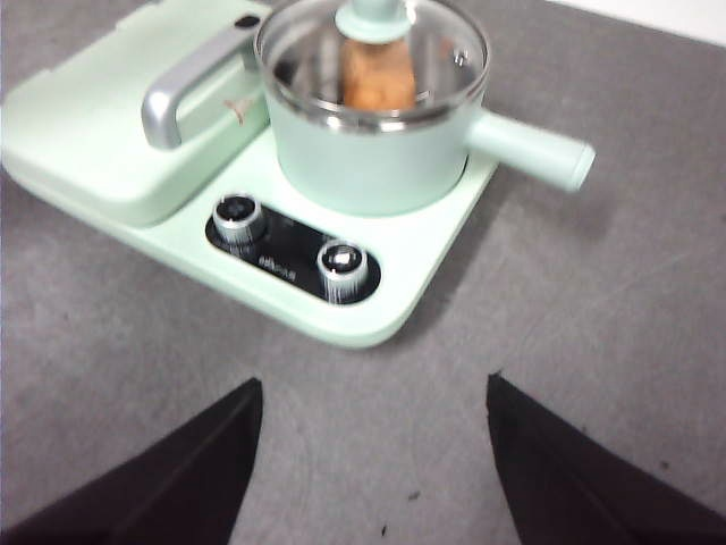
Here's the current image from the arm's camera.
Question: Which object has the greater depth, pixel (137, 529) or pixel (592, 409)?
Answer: pixel (592, 409)

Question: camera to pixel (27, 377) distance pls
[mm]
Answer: 360

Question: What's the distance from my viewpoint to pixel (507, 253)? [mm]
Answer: 428

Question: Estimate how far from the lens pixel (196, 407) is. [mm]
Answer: 350

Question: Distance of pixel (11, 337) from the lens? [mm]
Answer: 377

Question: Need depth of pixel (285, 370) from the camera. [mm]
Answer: 365

